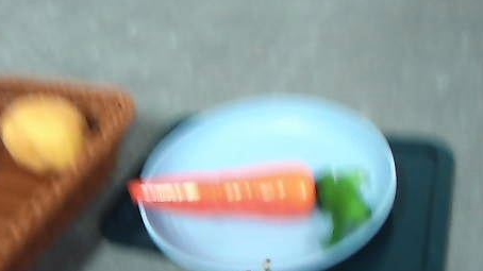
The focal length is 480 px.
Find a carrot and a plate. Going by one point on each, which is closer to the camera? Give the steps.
Carrot: pixel (229, 192), depth ≈ 35.2 cm
Plate: pixel (171, 147), depth ≈ 42.0 cm
Depths: 35.2 < 42.0
Answer: carrot
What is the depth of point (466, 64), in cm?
49.5
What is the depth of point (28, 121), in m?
0.398
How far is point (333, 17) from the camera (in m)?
0.606
